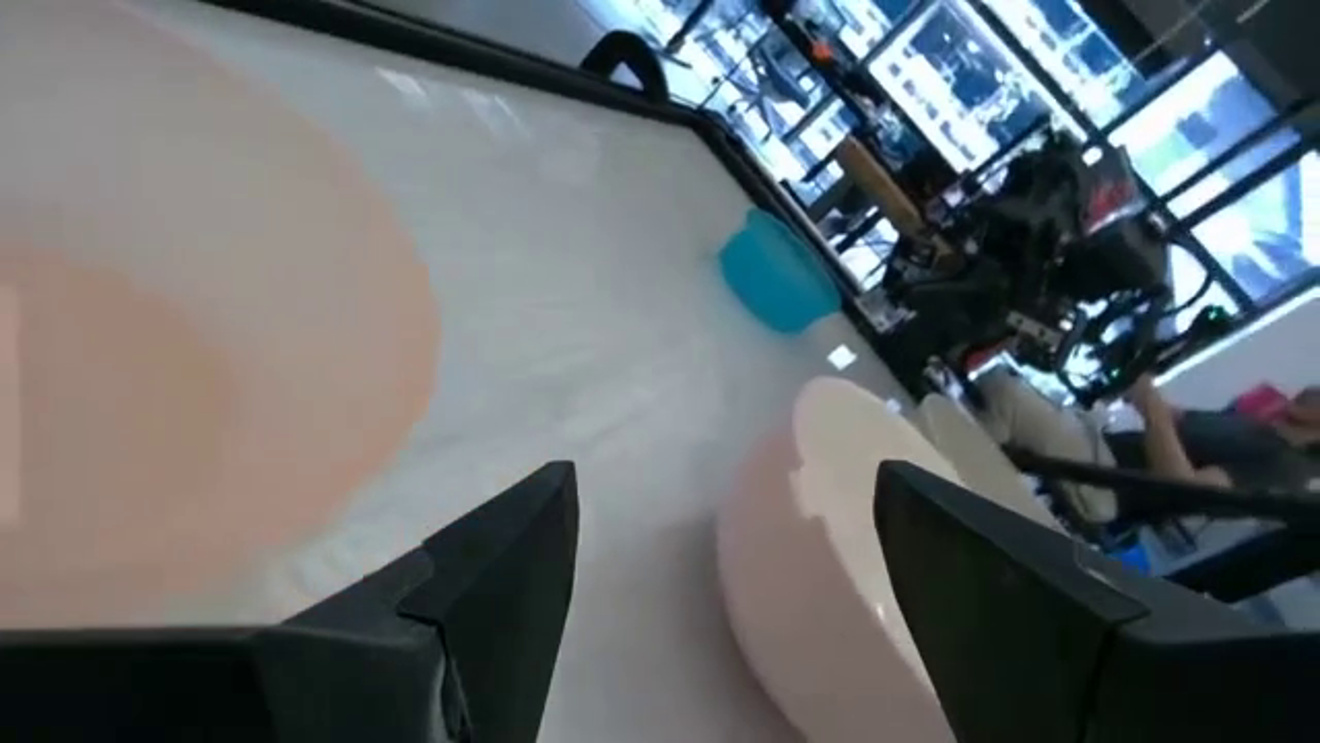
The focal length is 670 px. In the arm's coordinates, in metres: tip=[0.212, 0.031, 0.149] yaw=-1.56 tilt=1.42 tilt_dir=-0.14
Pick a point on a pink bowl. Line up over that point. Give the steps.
Pink bowl: at (188, 393)
Going straight down, the gripper lands: below the picture
Error right in the picture ≈ -0.084 m
Error up in the picture ≈ 0.078 m
Picture right, in the arm's axes = (cos(yaw), sin(yaw)) = (cos(-1.56), sin(-1.56)) = (0.011, -1.000)
Picture up, in the arm's axes = (-sin(yaw), cos(yaw)) = (1.000, 0.011)
Move = error right · picture right + error up · picture up = -0.084 · (0.011, -1.000) + 0.078 · (1.000, 0.011) = (0.077, 0.085) m
Target = tip + move = (0.212, 0.031) + (0.077, 0.085) = (0.289, 0.116) m
Length of the move = √(0.077² + 0.085²) = 0.115 m
Lined up before the move (within 0.02 m)? 0.115 ≥ 0.02, so no
